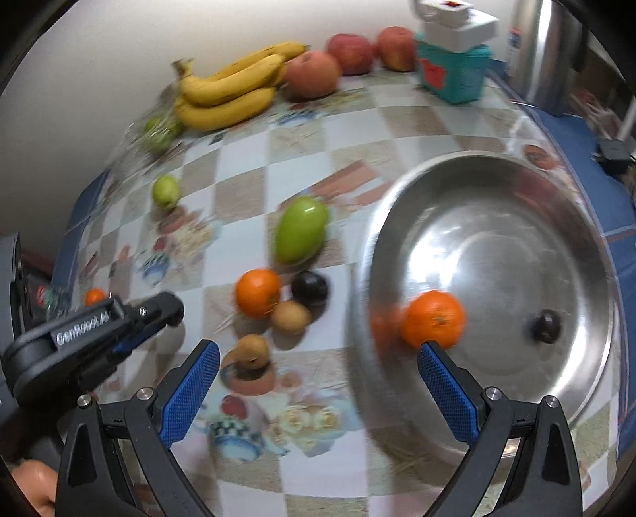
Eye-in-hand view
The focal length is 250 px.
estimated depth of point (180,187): 0.271 m
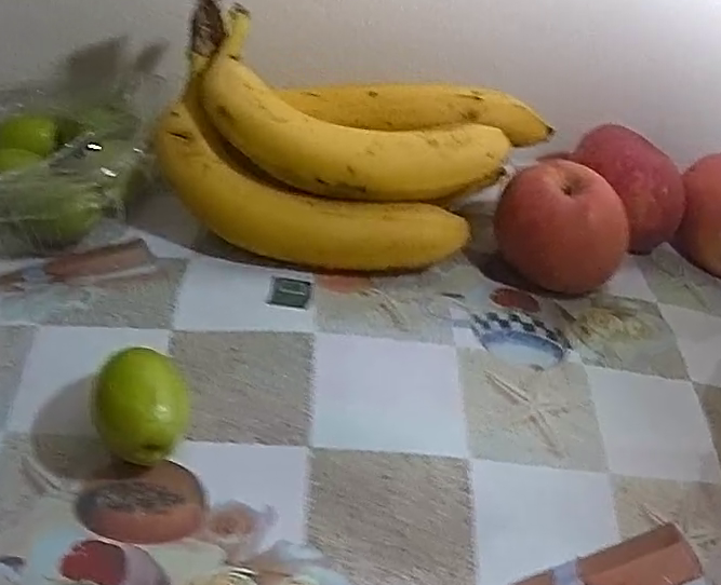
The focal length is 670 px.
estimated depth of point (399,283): 0.352 m
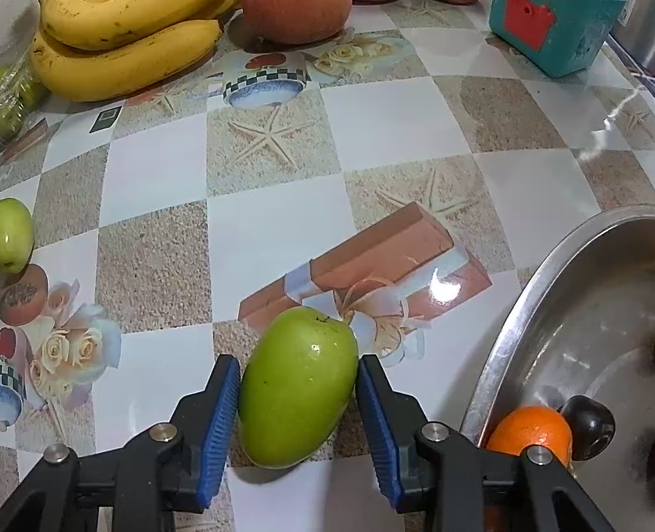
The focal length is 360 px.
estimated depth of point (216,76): 0.206 m
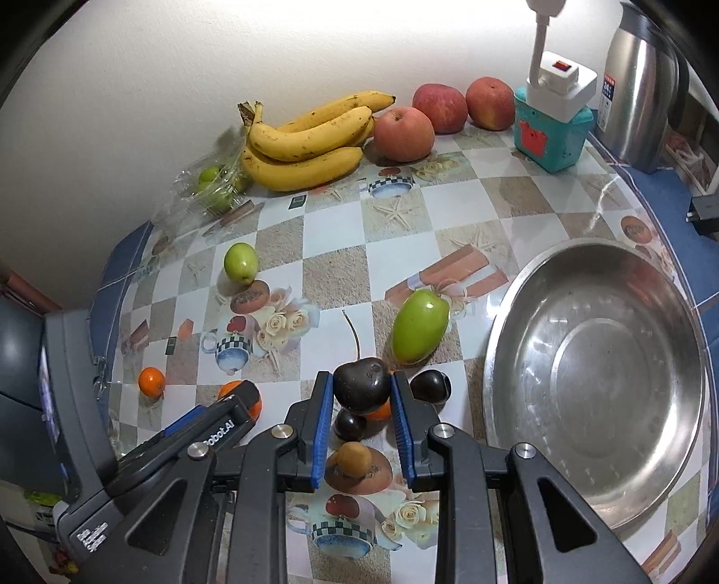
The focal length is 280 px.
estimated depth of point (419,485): 0.064 m
